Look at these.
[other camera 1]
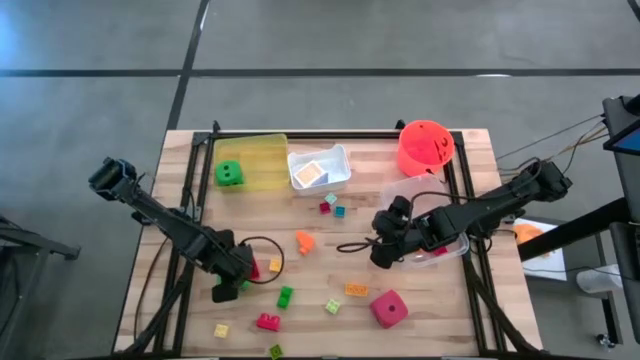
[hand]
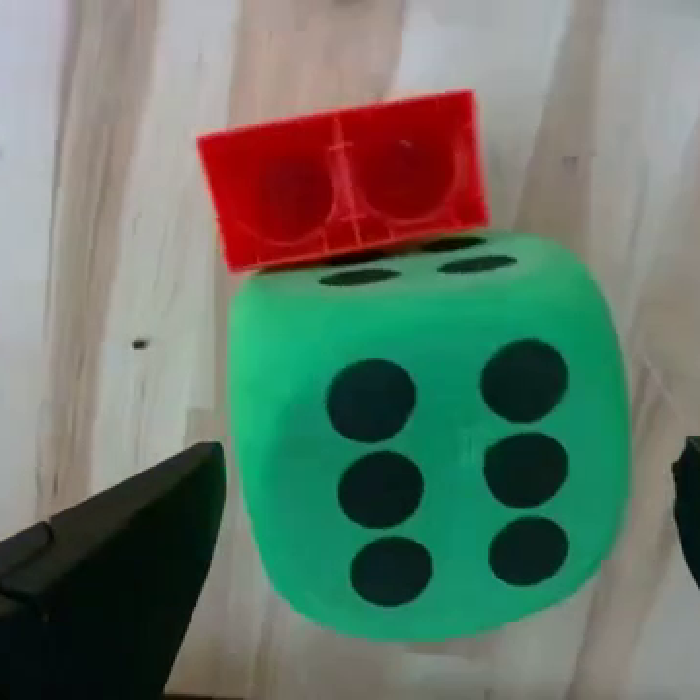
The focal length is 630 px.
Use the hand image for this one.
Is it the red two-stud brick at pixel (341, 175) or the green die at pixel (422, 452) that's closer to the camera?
The green die is nearer.
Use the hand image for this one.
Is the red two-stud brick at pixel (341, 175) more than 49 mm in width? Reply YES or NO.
NO.
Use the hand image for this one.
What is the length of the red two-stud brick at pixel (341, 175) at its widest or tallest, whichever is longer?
I'd say 62 mm.
